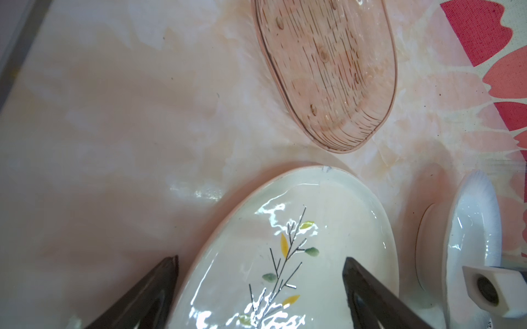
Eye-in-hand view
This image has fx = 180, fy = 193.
Is the amber plate at (x=328, y=48) left of the robot's gripper in this frame?
Options: No | Yes
No
Considering only the image's vertical axis, to reach the amber plate at (x=328, y=48), which way does the cream plate at (x=344, y=227) need to move?
Options: up | down
up
State which side of the image the cream plate at (x=344, y=227) should be moved toward to align with the gripper.
Options: right | left
left
gripper goes 300 millimetres forward, fingertips past the amber plate at (x=328, y=48)?
Options: No | Yes
Yes
If the gripper moves 100 millimetres straight forward, do its fingertips overshoot the position level with the cream plate at (x=344, y=227)?
Options: Yes | No
Yes
